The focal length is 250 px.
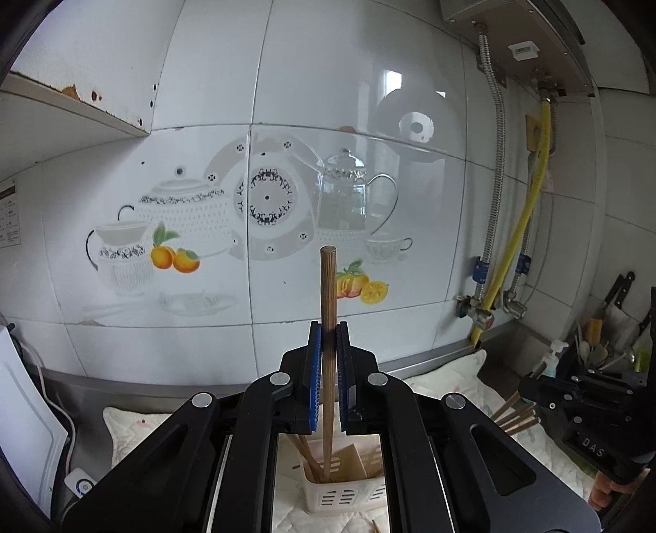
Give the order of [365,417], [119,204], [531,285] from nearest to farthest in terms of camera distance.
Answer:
[365,417] < [119,204] < [531,285]

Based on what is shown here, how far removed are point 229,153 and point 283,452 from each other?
17.43 inches

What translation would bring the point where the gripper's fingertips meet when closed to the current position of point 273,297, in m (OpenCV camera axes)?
(-0.073, 0.007, 0.188)

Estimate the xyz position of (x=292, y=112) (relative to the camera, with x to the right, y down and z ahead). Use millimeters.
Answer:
(-44, -178, 255)

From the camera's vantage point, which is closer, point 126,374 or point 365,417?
point 365,417

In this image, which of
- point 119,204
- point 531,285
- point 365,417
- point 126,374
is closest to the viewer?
point 365,417

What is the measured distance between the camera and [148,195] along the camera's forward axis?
0.752ft

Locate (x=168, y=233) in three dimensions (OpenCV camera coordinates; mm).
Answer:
(-189, -37, 251)

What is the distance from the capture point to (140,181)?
21.9cm

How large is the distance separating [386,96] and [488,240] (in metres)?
0.281

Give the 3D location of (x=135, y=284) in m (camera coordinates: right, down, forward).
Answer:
(-0.249, 0.025, 0.251)

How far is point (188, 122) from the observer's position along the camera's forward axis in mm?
219

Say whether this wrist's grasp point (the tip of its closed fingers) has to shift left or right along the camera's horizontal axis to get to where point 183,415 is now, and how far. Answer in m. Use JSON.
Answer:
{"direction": "left", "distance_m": 0.044}

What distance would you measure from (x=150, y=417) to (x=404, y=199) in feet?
1.699

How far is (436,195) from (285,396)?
1.180 ft

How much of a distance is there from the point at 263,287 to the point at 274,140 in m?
0.180

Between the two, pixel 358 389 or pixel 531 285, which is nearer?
pixel 358 389

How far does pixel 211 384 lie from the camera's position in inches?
12.93

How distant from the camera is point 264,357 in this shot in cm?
34.3

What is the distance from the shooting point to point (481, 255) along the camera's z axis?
16.73 inches

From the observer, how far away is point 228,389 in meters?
0.329

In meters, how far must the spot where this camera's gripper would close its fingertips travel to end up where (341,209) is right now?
0.210

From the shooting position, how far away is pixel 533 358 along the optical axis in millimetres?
469

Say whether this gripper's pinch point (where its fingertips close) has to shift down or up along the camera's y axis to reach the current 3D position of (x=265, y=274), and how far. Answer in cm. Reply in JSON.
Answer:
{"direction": "up", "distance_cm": 2.3}

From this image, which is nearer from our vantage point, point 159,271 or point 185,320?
point 159,271

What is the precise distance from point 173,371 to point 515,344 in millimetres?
776

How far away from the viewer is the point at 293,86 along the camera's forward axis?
24.3 cm
